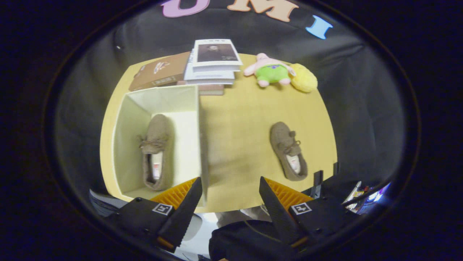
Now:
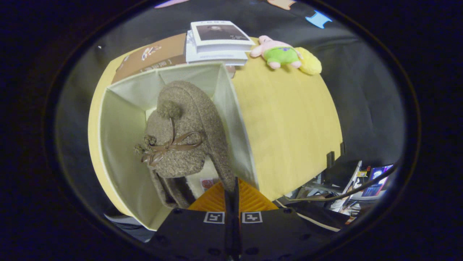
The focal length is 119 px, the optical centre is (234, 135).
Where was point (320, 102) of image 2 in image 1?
[313, 120]
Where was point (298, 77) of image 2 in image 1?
[291, 95]
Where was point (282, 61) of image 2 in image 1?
[270, 79]
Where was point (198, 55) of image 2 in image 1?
[194, 74]
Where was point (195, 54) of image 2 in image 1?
[192, 73]
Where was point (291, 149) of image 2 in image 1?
[269, 163]
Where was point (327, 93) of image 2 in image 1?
[324, 111]
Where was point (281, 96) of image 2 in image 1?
[266, 113]
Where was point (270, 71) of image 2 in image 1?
[260, 89]
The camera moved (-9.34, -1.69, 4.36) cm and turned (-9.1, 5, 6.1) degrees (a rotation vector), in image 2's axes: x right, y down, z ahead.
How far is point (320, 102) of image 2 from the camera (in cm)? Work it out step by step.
In image 1: (313, 120)
Lens distortion: too large to triangulate
Estimated depth ~ 43.5 cm
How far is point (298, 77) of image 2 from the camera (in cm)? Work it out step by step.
In image 1: (291, 95)
Lens distortion: too large to triangulate
Estimated depth ~ 42.5 cm
